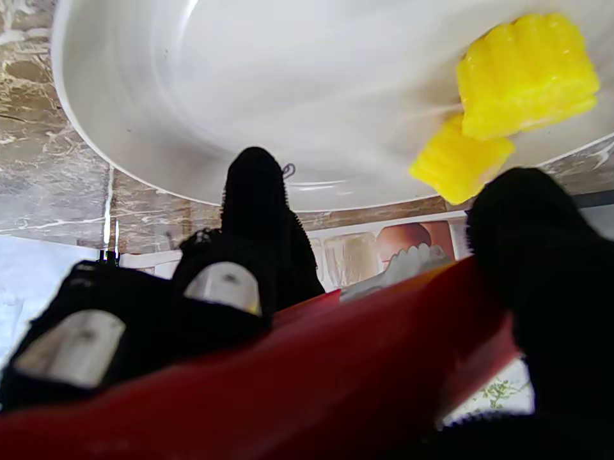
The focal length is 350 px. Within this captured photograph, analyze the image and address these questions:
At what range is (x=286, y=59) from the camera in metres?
0.155

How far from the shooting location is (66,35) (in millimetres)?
87

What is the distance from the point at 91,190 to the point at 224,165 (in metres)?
0.160

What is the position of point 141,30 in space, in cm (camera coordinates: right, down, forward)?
(-6.2, -7.5, 12.3)

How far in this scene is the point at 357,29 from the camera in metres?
0.145

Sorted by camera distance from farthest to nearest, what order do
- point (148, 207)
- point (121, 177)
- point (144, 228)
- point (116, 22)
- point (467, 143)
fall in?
point (144, 228) > point (148, 207) > point (121, 177) > point (467, 143) > point (116, 22)

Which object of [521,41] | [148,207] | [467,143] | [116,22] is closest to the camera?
[116,22]

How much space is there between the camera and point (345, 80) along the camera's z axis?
0.174 metres

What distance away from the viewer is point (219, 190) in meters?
0.242

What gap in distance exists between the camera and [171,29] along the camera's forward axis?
0.425ft

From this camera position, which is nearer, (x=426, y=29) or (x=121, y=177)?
(x=426, y=29)

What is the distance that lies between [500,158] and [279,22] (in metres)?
0.132

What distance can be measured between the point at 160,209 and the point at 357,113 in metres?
0.261

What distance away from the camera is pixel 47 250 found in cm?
217.0

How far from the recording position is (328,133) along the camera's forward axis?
0.711 ft

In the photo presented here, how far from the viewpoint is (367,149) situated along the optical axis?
0.239 m

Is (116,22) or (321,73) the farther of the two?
(321,73)

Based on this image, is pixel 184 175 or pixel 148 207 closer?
pixel 184 175

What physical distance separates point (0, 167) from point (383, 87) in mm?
281

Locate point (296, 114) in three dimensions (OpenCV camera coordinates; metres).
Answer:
(-0.007, -0.065, 0.197)

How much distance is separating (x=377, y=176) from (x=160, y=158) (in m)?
0.156

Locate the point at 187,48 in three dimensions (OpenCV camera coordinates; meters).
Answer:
(-0.050, -0.076, 0.141)

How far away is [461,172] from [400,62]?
6.8cm
